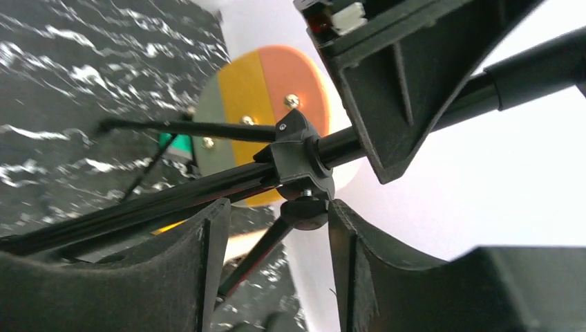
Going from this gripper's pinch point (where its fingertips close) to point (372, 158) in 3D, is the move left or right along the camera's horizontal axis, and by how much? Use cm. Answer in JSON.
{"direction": "right", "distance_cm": 4.6}

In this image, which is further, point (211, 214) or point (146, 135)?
point (146, 135)

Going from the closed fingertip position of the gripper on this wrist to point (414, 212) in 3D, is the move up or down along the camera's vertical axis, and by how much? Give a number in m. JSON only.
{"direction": "down", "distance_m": 0.066}

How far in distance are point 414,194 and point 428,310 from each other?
0.561 meters

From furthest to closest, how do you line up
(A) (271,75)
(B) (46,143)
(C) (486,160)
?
(C) (486,160), (A) (271,75), (B) (46,143)

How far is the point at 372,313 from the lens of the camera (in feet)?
0.236

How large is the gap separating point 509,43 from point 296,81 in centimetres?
40.2

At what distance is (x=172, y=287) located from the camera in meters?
0.078

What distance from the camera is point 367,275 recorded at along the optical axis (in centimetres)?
7.6

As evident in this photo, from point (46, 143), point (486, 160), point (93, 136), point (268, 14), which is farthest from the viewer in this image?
point (268, 14)

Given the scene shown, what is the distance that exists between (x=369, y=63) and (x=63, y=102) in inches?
15.03

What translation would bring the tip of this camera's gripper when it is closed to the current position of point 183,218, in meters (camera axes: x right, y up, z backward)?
(-0.053, -0.010, -0.016)

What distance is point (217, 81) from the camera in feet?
1.540

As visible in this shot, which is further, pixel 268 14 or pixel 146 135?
pixel 268 14

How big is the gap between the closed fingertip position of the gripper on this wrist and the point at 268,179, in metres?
0.015

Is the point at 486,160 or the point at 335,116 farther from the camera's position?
the point at 486,160

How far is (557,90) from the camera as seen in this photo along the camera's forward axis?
0.127 m

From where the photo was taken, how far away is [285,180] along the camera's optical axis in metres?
0.149

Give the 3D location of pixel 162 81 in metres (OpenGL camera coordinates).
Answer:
(-0.218, 0.145, -0.498)

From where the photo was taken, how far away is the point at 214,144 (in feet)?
1.510

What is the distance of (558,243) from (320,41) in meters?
0.587

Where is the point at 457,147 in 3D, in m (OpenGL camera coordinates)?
(0.298, 0.039, -0.542)

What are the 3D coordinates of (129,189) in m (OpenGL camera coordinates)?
(-0.212, -0.027, -0.385)

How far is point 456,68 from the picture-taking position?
120 mm

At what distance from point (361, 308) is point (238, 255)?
1.393 ft

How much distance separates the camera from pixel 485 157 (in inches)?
20.64

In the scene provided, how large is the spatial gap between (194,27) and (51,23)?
30.1cm
